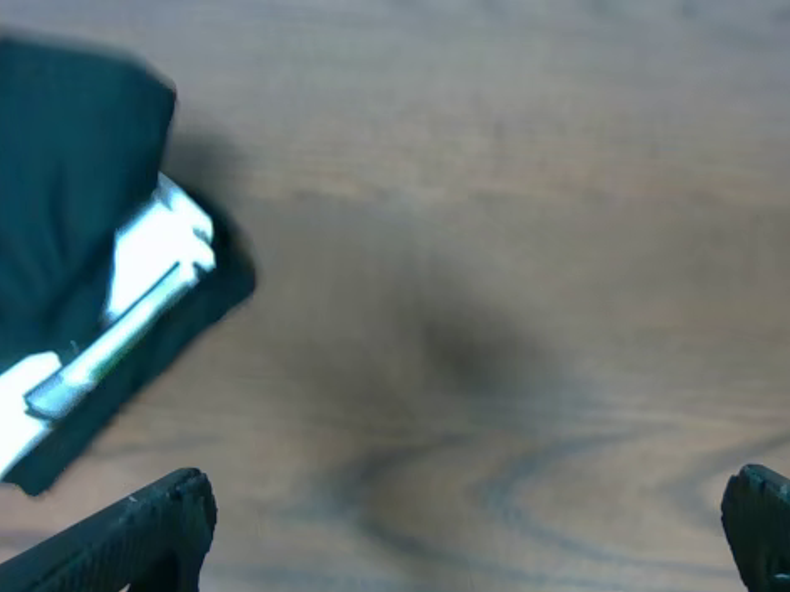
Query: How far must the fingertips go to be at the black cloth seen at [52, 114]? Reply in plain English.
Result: 28.8 cm in a straight line.
